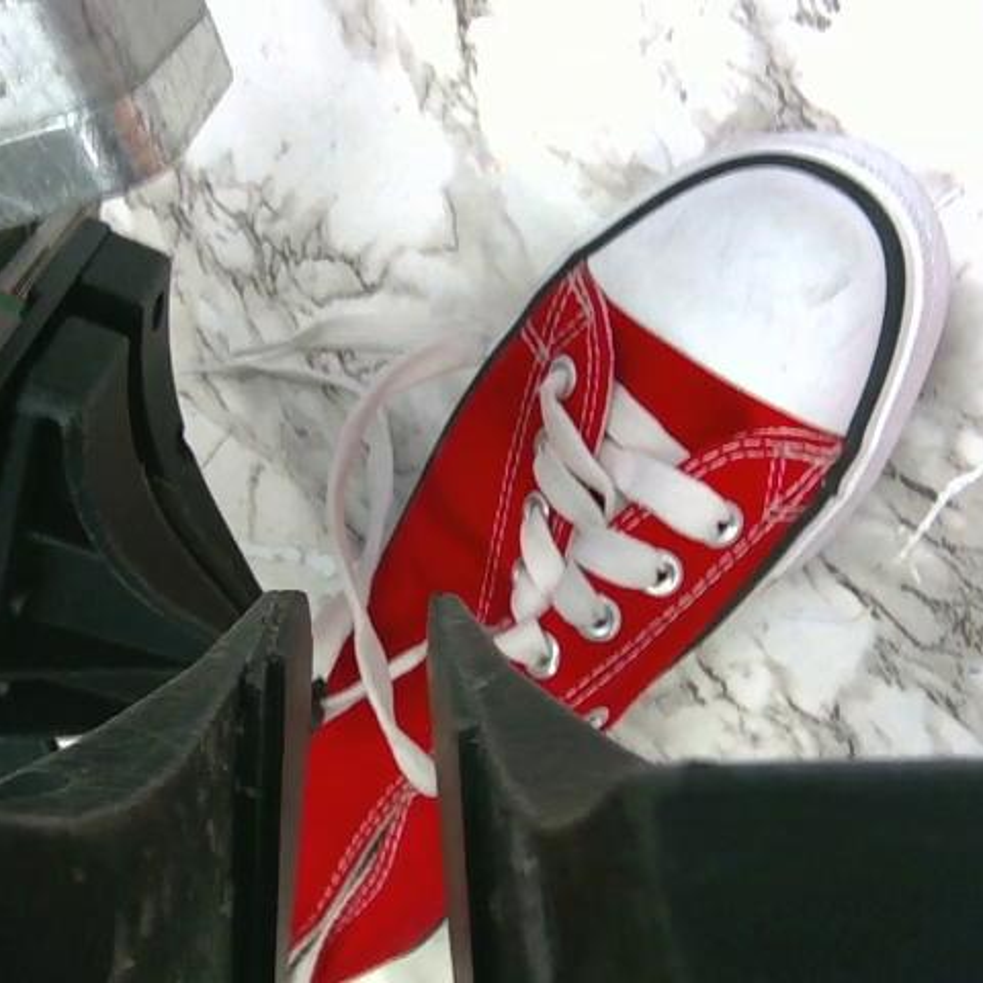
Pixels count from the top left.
Only counting the approach direction, the shoe @ x=672, y=431 is forward of the fingertip plane by 51 mm.
To line up with the shoe @ x=672, y=431, the gripper must shift right.
